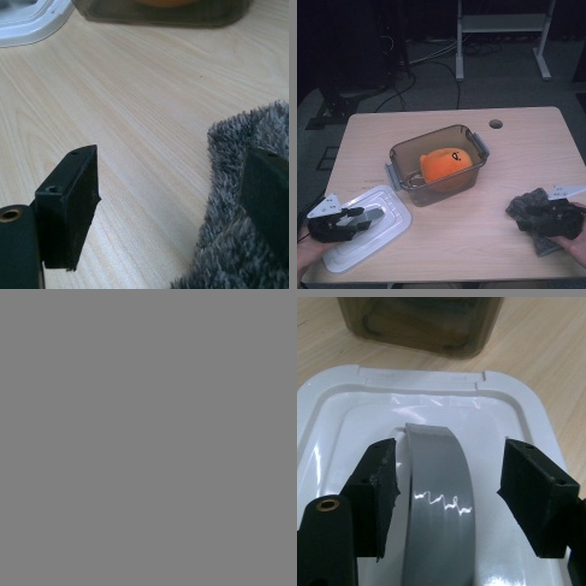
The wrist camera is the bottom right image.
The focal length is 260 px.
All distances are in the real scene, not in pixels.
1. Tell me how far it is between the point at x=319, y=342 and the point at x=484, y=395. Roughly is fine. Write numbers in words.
Fifteen centimetres
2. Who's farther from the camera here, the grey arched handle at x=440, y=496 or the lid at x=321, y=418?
The lid
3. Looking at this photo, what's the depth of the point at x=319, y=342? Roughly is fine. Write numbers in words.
Twenty-two centimetres
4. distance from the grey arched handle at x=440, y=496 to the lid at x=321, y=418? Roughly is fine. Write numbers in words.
Twelve centimetres
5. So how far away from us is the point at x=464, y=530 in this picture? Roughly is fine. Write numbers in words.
Nine centimetres
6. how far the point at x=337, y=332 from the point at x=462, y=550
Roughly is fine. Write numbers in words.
Twenty-two centimetres
